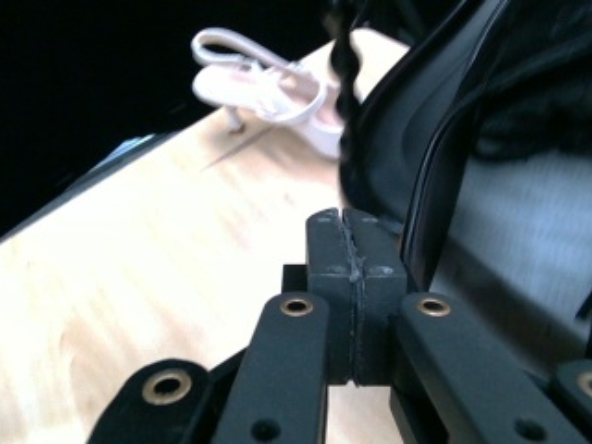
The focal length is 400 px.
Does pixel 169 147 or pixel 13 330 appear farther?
pixel 169 147

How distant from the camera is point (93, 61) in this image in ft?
3.171

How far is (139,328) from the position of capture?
1.083 feet

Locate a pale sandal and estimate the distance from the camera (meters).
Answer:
(274, 87), 0.374 meters

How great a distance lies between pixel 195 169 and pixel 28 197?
90.2 centimetres

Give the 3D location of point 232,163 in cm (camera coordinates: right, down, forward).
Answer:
(-6.6, -6.1, 42.1)

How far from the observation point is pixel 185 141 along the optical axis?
0.453m

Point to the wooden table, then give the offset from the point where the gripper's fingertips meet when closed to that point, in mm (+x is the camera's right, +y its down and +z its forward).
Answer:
(147, 250), offset (-149, 20, 263)

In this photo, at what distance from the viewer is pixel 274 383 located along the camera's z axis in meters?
0.056

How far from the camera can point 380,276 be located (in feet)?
0.262

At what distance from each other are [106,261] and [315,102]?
0.240 metres

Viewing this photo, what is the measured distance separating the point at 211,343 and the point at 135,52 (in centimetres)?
91.5

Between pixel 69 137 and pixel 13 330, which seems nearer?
pixel 13 330

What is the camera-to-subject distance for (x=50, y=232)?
40.9cm

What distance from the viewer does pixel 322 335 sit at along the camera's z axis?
2.59 inches

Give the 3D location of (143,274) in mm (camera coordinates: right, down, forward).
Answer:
(-135, 47, 361)

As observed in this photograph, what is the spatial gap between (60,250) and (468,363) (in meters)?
0.420

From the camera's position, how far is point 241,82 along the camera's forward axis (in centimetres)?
39.4

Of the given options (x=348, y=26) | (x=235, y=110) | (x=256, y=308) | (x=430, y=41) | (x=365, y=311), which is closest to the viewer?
(x=365, y=311)
